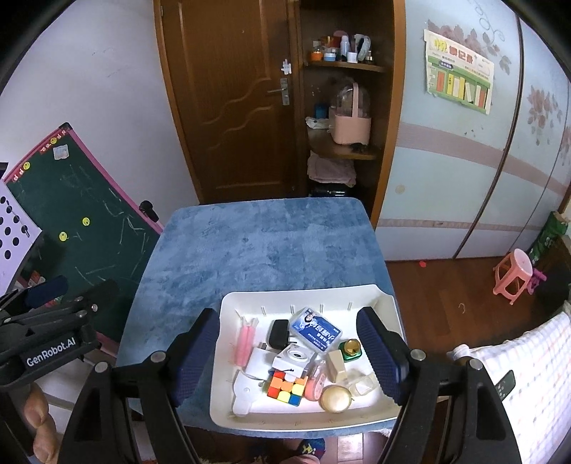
Estimate how far from the lens the black charger at (278, 334) is. (Unit: cm) Leave out the unit.
39.7
Is it the round cream lid at (335, 399) or the white tray at (378, 296) that's closer to the camera?
round cream lid
Distance from camera to the pink comb at (244, 341): does it exceed 20 cm?
yes
